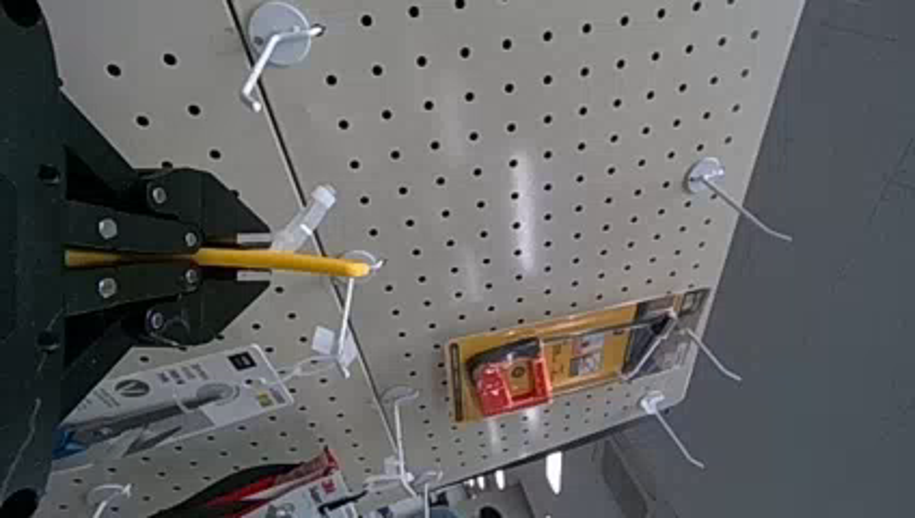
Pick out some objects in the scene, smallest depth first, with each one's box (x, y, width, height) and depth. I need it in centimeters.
metal pegboard hook: [240, 2, 84, 110]; 26.1 cm
white pegboard: [41, 0, 350, 516]; 26.2 cm
white scissors package: [54, 345, 239, 126]; 28.2 cm
white pegboard: [263, 0, 540, 481]; 35.8 cm
metal pegboard hook: [684, 158, 108, 84]; 41.9 cm
yellow tool package: [447, 289, 263, 134]; 45.0 cm
metal pegboard hook: [382, 386, 37, 113]; 47.4 cm
metal pegboard hook: [414, 471, 31, 47]; 58.8 cm
metal pegboard hook: [639, 391, 67, 77]; 62.1 cm

